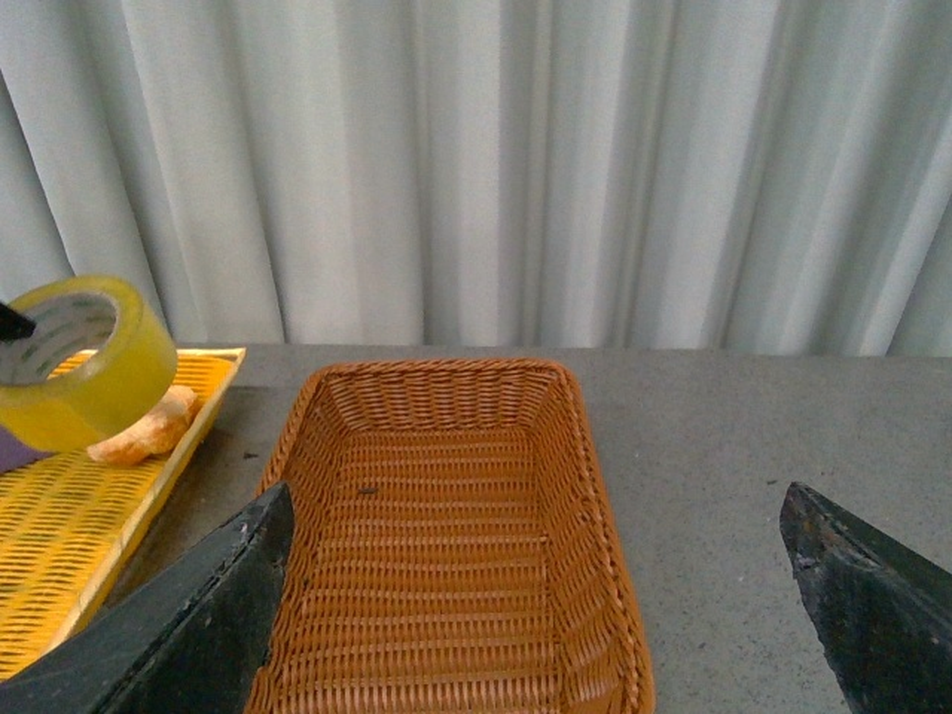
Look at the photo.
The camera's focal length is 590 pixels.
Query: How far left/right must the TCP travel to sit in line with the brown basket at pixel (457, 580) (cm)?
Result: Left by 2.2 cm
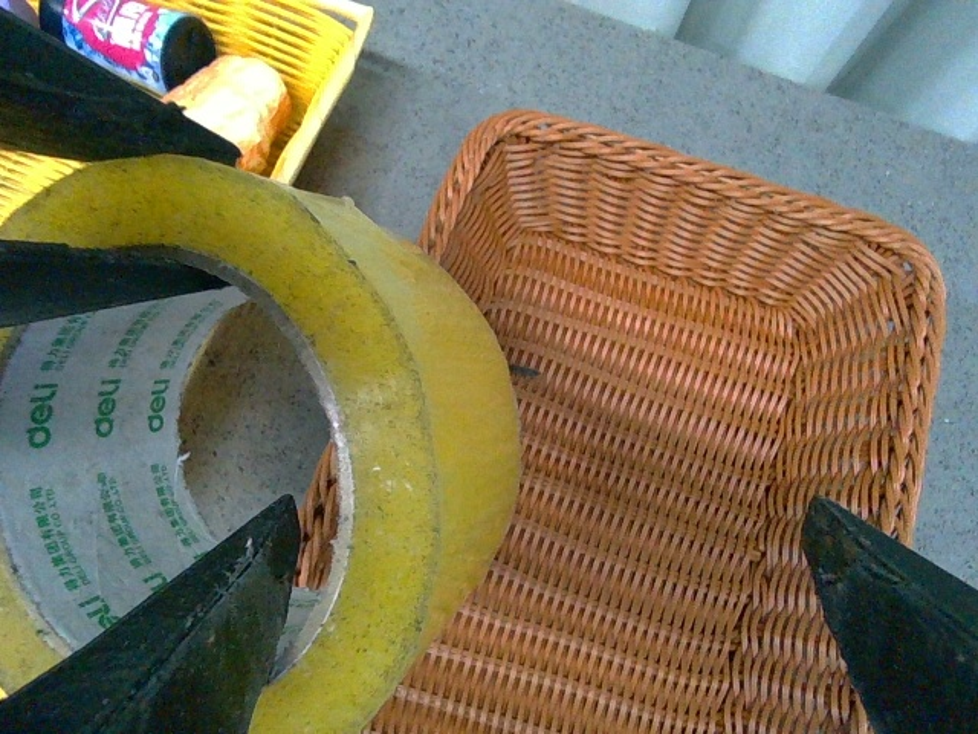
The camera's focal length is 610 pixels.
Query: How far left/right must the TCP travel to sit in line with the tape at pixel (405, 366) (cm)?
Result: Left by 2.1 cm
